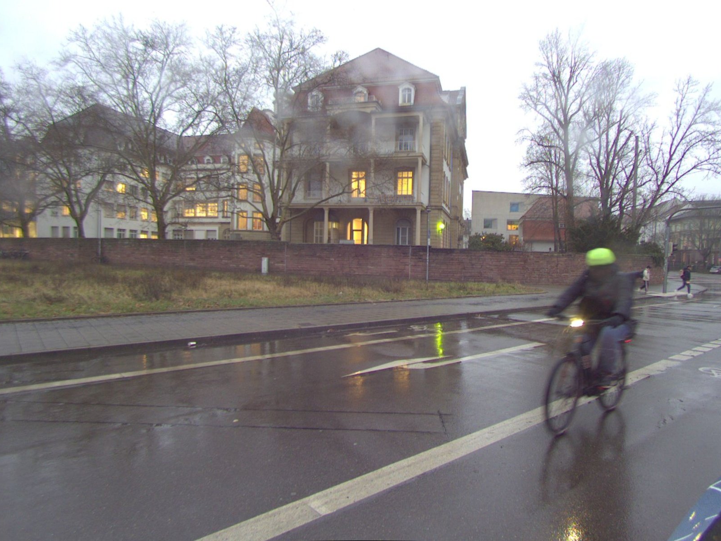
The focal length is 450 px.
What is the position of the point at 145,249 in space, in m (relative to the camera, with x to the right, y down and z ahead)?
(-17.94, -1.71, 37.60)

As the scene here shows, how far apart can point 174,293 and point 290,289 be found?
3.86 m

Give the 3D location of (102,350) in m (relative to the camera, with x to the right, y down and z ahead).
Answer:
(-4.23, 1.26, 7.40)

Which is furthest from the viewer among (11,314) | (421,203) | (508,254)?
(421,203)

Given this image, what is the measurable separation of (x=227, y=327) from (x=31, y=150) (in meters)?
37.7

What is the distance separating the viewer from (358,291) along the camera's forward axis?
55.5ft

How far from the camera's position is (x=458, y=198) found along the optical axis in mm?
55573

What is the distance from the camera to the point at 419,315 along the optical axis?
40.4ft

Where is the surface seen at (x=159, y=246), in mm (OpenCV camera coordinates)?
(-16493, -1910, 36959)

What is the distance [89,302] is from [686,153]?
131 ft

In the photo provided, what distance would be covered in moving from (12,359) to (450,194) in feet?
161

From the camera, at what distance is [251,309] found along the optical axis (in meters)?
12.0

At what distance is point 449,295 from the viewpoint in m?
17.6

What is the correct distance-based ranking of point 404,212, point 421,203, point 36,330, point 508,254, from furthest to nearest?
point 404,212, point 421,203, point 508,254, point 36,330

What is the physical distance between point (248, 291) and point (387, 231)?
30619 millimetres

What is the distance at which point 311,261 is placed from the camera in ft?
106

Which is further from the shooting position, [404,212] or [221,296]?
[404,212]

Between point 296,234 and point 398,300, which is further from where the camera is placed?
point 296,234

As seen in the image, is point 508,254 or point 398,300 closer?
point 398,300

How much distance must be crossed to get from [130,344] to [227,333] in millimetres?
1717

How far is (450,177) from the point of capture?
51.7m

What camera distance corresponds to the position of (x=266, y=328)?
9.43m

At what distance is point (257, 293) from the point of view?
14.2m
